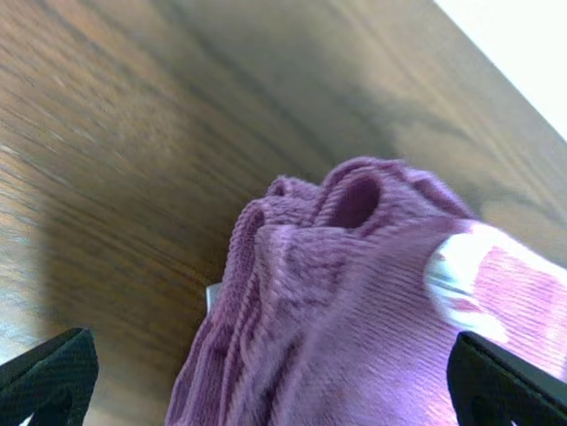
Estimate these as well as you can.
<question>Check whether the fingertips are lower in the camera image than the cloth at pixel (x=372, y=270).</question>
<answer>Yes.</answer>
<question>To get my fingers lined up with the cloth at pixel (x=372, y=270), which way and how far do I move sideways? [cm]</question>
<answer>Right 3.3 cm.</answer>
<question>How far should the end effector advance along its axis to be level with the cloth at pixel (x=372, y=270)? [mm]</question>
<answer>28 mm.</answer>
